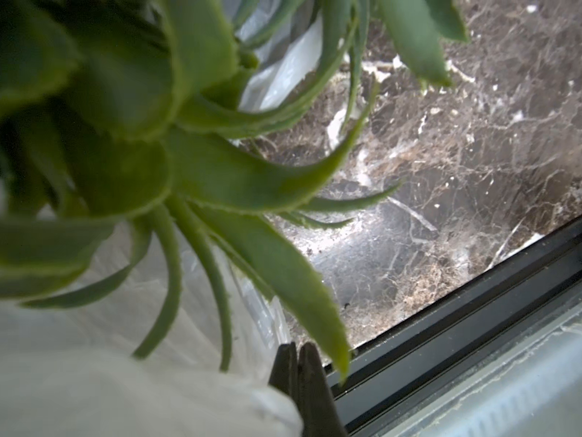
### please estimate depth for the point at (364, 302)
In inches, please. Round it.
Around 6 in.

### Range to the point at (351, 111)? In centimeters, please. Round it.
Around 13 cm.

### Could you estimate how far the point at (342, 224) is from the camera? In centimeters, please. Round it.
Around 14 cm.

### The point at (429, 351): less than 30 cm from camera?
Yes.

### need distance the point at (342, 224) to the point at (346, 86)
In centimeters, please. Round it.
Around 7 cm.

